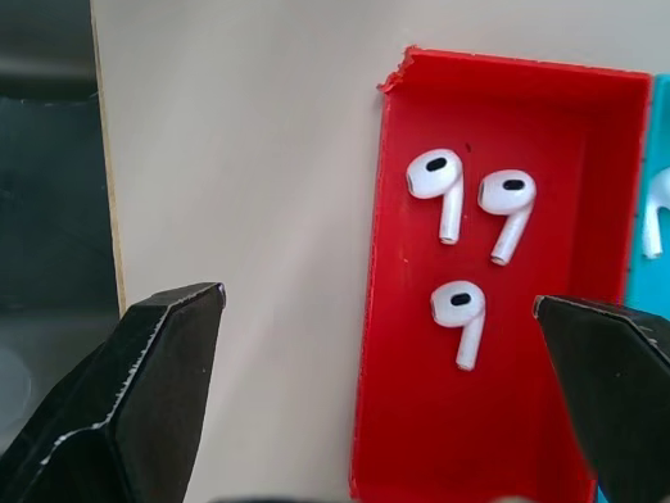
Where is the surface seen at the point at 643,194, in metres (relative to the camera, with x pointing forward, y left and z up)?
(0.154, -0.095, 0.018)

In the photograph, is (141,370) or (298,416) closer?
(141,370)

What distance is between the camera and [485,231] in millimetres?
178

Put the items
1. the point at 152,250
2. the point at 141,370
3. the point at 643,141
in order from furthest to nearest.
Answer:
the point at 152,250 → the point at 643,141 → the point at 141,370

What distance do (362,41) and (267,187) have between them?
0.195 ft

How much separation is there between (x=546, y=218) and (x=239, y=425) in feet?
0.434

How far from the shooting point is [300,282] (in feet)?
0.592

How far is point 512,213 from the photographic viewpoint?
6.84 inches

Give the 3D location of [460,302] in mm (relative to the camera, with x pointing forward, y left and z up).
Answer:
(173, -43, -17)

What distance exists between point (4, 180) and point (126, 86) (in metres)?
0.775

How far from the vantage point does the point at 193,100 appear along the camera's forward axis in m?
0.177

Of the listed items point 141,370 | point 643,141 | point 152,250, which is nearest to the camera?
point 141,370

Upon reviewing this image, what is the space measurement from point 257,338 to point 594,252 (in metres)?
0.119

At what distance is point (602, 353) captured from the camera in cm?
7.9

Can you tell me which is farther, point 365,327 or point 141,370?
point 365,327

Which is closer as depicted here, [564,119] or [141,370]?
[141,370]

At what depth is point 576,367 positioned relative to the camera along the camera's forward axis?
8.7 cm

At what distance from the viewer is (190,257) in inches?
7.06

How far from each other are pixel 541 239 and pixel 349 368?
3.24 inches

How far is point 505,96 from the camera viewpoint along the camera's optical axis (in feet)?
0.566

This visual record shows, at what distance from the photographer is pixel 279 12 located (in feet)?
0.575

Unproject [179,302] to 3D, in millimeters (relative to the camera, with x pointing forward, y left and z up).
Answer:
(80, 24, -8)

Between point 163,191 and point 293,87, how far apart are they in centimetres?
5.7
